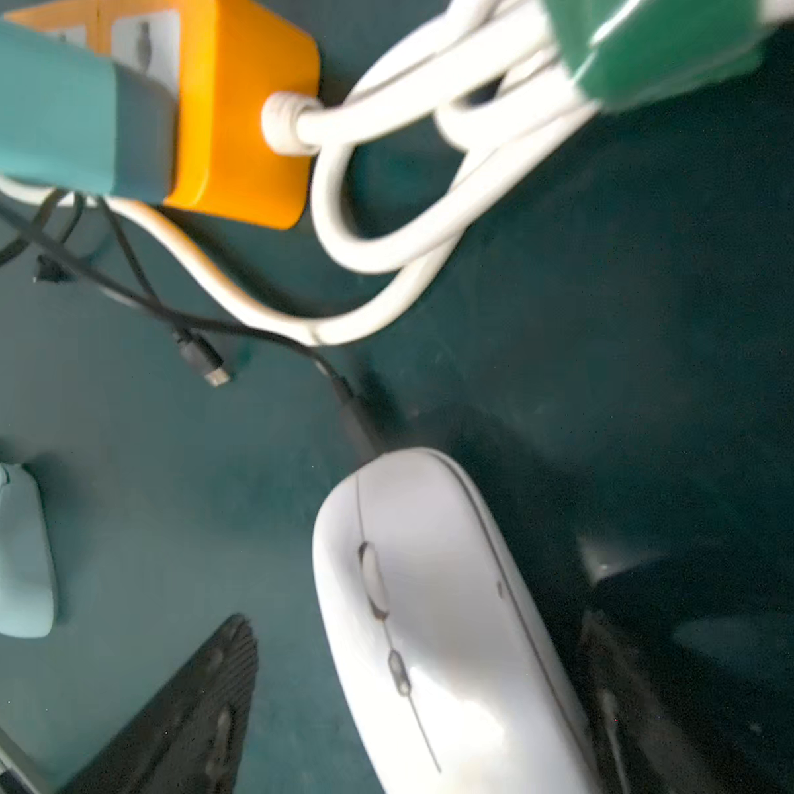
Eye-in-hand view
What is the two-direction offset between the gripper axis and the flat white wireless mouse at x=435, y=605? right 0.5 centimeters, up 1.4 centimeters
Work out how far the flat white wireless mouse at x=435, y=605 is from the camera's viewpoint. 8.7 centimeters
